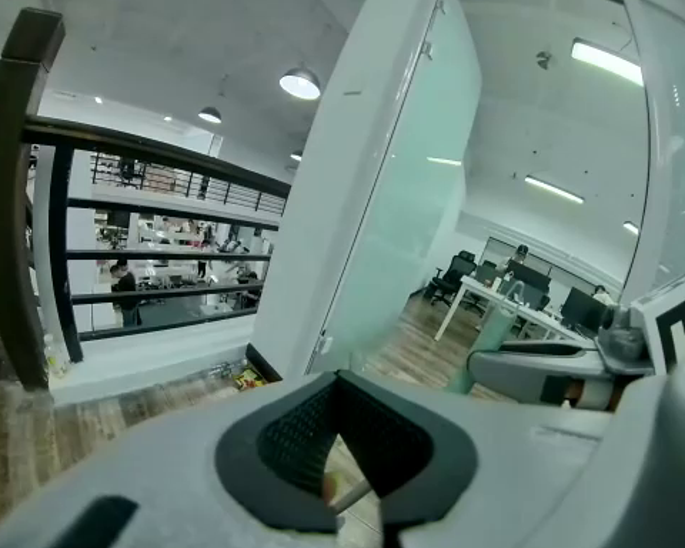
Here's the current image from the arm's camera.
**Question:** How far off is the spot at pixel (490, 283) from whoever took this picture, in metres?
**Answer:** The camera is 2.5 meters from the spot at pixel (490, 283).

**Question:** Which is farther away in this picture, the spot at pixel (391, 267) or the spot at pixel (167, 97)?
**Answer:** My answer is the spot at pixel (167, 97).

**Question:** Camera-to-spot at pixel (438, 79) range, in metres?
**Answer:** Around 0.8 meters.

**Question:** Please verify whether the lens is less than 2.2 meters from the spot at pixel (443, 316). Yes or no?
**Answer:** No.

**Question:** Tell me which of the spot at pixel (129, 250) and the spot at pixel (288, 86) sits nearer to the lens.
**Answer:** Should be the spot at pixel (129, 250).

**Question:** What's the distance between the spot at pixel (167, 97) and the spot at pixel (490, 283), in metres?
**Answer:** roughly 6.2 meters

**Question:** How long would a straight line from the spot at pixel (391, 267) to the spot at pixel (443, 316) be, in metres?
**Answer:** They're about 2.8 meters apart.

